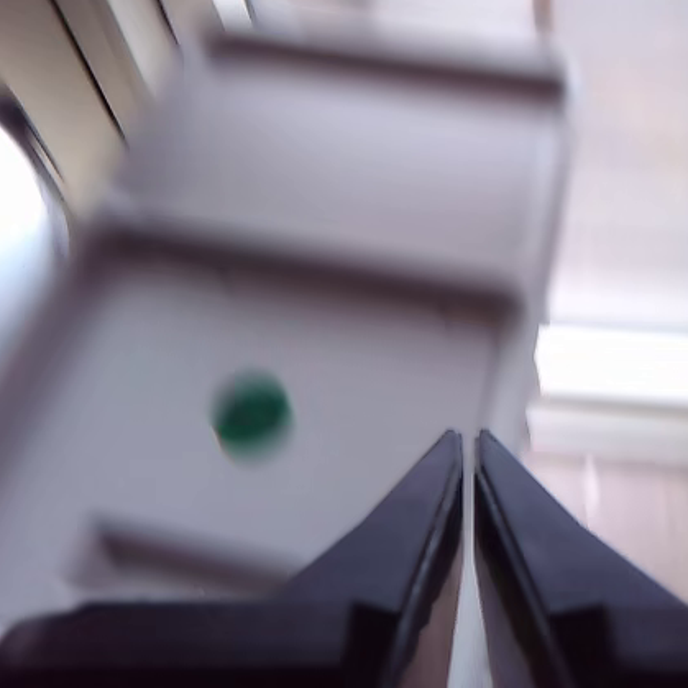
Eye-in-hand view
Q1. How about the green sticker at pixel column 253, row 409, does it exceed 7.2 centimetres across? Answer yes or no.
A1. no

